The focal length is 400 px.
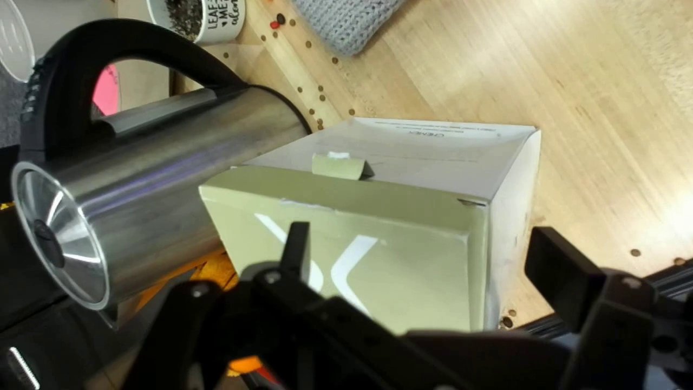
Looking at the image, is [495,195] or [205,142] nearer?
[495,195]

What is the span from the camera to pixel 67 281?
29.9cm

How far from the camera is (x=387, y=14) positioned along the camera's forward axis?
0.975 feet

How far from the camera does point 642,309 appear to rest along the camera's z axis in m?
0.10

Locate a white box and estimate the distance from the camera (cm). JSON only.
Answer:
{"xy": [400, 232], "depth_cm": 17.6}

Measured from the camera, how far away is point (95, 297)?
0.936 feet

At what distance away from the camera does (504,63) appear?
28.9cm

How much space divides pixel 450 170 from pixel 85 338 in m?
2.27

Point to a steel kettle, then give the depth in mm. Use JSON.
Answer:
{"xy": [162, 178], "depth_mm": 300}

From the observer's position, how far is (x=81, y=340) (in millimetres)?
1907

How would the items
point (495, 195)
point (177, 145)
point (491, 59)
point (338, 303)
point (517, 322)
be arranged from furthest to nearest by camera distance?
point (517, 322), point (177, 145), point (491, 59), point (495, 195), point (338, 303)

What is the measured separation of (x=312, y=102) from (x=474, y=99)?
157mm

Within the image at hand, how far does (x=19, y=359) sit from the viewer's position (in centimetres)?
169.8

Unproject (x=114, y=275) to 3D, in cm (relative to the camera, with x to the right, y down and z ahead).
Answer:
(-15.6, 5.4, 26.6)

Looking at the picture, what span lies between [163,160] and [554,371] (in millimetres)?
299

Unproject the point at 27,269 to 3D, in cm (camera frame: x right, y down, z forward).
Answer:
(-151.6, 35.5, 188.9)

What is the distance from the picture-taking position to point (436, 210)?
0.18 m

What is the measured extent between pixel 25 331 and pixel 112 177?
2061 millimetres

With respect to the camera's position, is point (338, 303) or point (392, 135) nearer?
point (338, 303)
